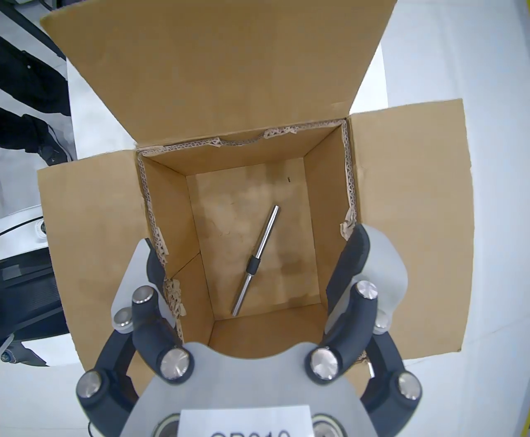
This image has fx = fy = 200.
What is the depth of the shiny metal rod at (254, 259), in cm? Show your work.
Physical size: about 21.8 cm
Endpoints: (233, 316), (276, 205)
Apparent size = sqrt((276 - 233)^2 + (316 - 205)^2) = 119 px
Distance = focal length * physical size / apparent size = 200 * 21.8 / 119 = 36.6 cm
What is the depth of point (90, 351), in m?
0.224
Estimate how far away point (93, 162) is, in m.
0.204
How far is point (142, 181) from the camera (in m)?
0.215
